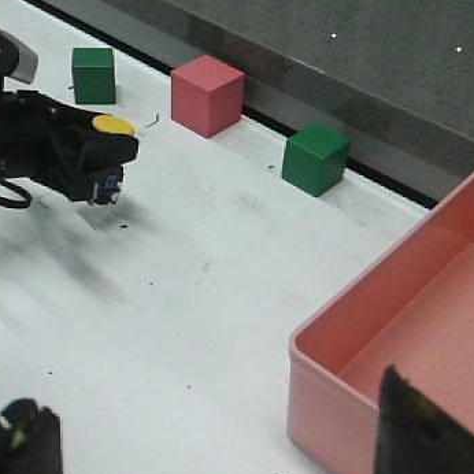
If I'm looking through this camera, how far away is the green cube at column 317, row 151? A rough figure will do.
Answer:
671 mm
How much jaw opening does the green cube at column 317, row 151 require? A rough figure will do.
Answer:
67 mm
